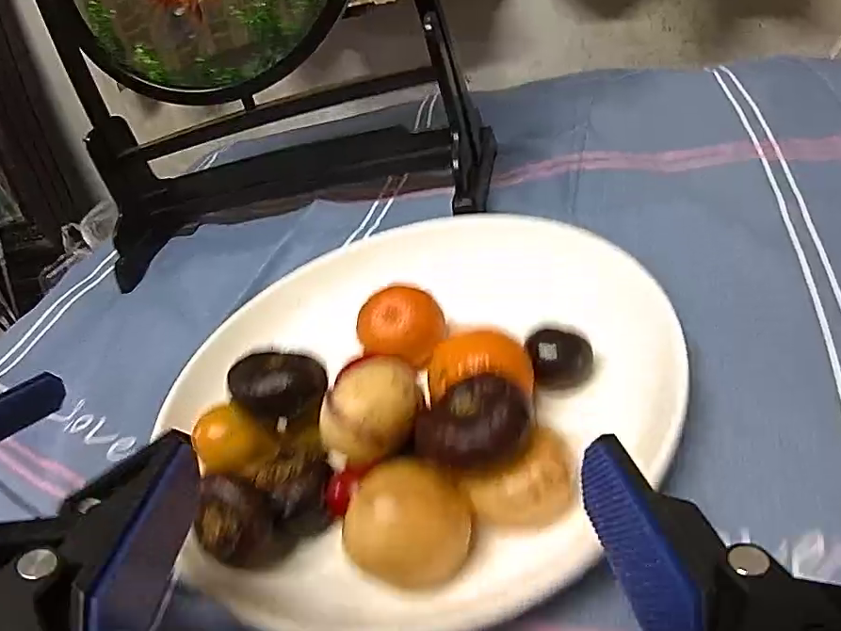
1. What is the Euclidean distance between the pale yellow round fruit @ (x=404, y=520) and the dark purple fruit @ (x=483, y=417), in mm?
I'd say 43 mm.
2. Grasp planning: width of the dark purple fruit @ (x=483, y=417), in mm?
Something like 40 mm.
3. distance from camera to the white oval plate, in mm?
It's 314 mm away.
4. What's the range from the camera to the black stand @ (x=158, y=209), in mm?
It's about 550 mm away.
